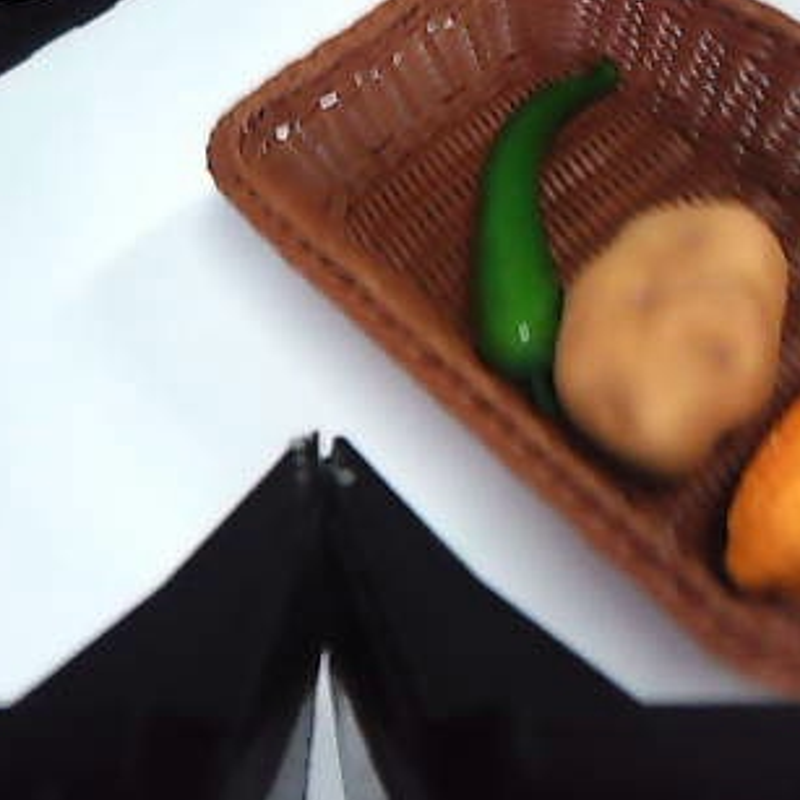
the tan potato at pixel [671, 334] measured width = 3 inches.
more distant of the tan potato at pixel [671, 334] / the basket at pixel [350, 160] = The basket.
